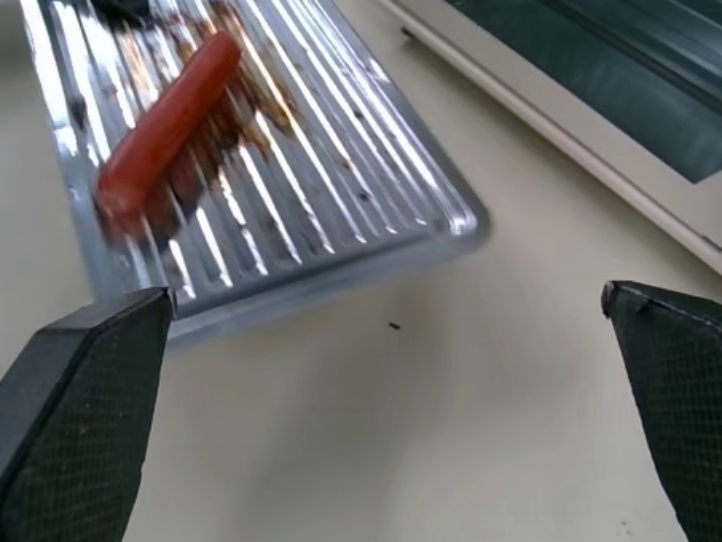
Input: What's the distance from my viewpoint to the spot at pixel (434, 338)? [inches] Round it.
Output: 10 inches
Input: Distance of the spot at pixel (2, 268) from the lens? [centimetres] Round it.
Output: 26 centimetres
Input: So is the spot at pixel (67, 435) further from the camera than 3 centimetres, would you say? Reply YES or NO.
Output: YES
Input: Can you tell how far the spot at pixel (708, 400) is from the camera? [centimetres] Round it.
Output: 7 centimetres
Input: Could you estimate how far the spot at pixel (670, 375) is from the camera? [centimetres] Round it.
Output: 8 centimetres
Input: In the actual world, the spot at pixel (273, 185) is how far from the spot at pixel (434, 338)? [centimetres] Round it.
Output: 9 centimetres
